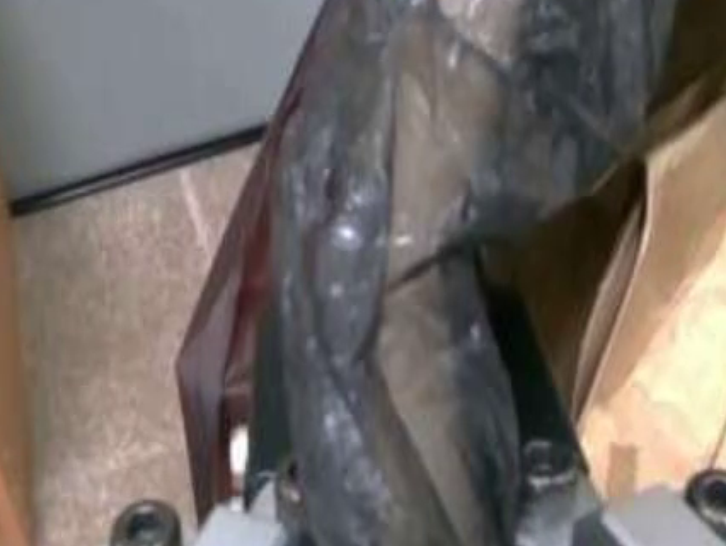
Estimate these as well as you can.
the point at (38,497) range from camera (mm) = 661
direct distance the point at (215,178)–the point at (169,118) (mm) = 67
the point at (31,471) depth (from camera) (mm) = 674
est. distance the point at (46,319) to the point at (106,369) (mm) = 80
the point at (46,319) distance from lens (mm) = 767
